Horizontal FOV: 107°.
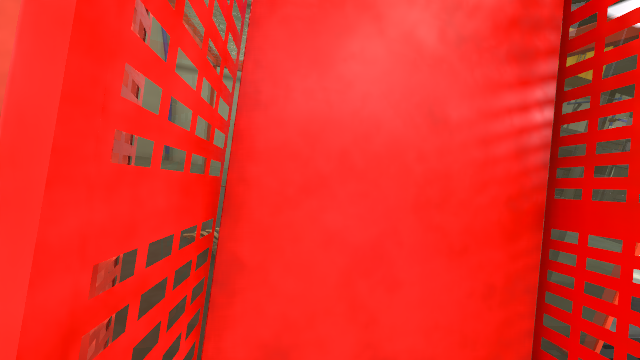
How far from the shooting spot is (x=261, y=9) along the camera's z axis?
0.221 meters

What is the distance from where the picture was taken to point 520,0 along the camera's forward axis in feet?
0.933

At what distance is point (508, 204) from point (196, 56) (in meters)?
0.340

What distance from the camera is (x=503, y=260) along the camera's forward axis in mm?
276

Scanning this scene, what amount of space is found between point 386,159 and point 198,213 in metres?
0.179

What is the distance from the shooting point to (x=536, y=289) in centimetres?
28.5

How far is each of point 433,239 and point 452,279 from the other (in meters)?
0.051

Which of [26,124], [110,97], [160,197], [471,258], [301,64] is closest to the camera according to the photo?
[26,124]

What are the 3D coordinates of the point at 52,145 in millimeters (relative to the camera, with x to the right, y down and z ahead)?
(-74, -10, 66)

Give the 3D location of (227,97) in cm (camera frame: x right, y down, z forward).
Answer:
(-7.9, -7.0, 20.2)

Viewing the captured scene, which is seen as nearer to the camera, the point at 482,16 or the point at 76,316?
the point at 76,316

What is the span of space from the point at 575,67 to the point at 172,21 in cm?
41.6

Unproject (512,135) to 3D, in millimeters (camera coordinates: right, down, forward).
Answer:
(227, -52, 280)

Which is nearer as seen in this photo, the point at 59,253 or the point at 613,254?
the point at 59,253

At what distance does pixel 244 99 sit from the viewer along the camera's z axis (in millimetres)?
217

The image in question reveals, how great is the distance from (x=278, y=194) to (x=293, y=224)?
0.032 m

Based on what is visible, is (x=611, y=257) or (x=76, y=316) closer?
(x=76, y=316)

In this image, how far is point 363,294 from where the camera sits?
0.239 metres

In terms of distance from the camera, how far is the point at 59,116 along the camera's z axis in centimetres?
6.7

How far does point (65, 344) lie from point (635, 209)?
0.416m

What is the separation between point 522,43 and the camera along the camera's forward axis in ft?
0.933

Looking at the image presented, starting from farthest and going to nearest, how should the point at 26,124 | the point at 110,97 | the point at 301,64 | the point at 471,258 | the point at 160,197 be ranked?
the point at 471,258, the point at 301,64, the point at 160,197, the point at 110,97, the point at 26,124

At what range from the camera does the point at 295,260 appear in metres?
0.225
